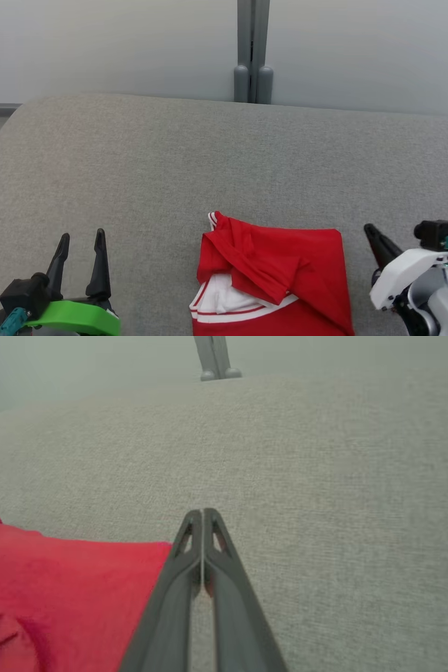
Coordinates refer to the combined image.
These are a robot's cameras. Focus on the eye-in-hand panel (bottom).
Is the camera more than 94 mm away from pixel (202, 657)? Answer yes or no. Yes
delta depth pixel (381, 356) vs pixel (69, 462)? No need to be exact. Approx. 308 mm
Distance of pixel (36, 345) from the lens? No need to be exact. Approx. 709 mm
